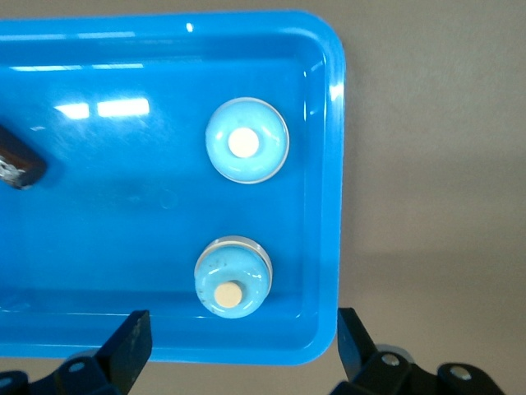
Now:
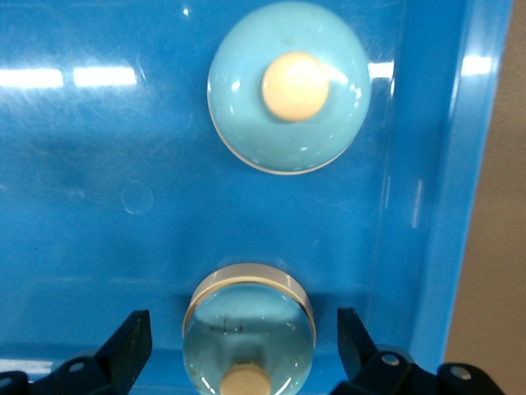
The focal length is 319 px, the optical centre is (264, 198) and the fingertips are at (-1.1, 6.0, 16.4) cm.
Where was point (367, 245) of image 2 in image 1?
[299, 225]
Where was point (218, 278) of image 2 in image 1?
[216, 243]
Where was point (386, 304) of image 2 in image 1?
[310, 259]
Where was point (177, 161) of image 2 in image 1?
[191, 178]
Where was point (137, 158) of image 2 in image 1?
[169, 177]
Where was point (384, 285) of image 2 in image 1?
[309, 248]
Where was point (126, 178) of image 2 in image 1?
[162, 189]
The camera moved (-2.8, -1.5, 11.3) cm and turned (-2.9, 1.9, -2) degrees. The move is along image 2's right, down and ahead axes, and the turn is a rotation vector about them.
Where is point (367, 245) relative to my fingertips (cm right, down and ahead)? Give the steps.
Same point in image 1: (299, 225)
Lens distortion: small
Without the rotation = (299, 225) rotated by (2.9, -1.9, 2) degrees = (288, 210)
Parallax in x = 288 - 367 = -79 px
Pixels from centre = 288 - 264 = 24 px
Depth = (focal length * move right - pixels from centre * move ahead) / parallax = (319 * (-2.8) - 24 * 11.3) / (-79) = (-893.2 - 271.2) / (-79) = -1164.4 / (-79) = 14.7 cm
Right of the camera = (x - centre x) * depth / focal length = (367 - 264) * 14.7 / 319 = 4.7 cm
Down from the camera = (y - centre y) * depth / focal length = (245 - 198) * 14.7 / 319 = 2.2 cm
Offset = (right, down, depth) - fingertips = (4.7, 2.2, 14.7) - (-1.1, 6.0, 16.4) = (5.8, -3.8, -1.7) cm
Between the fingers? no
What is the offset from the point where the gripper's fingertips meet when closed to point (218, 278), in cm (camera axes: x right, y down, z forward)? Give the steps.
Same point in image 1: (216, 243)
Lens distortion: small
Without the rotation = (216, 243) rotated by (2.9, -1.9, 2) degrees = (204, 225)
Parallax in y = 225 - 278 = -53 px
Pixels from centre = 225 - 198 = 27 px
Depth = (focal length * move down - pixels from centre * move ahead) / parallax = (319 * (-1.5) - 27 * 11.3) / (-53) = (-478.5 - 305.1) / (-53) = -783.6 / (-53) = 14.8 cm
Right of the camera = (x - centre x) * depth / focal length = (218 - 264) * 14.8 / 319 = -2.1 cm
Down from the camera = (y - centre y) * depth / focal length = (278 - 198) * 14.8 / 319 = 3.7 cm
Offset = (right, down, depth) - fingertips = (-2.1, 3.7, 14.8) - (-1.1, 6.0, 16.4) = (-1.0, -2.3, -1.6) cm
Between the fingers? no
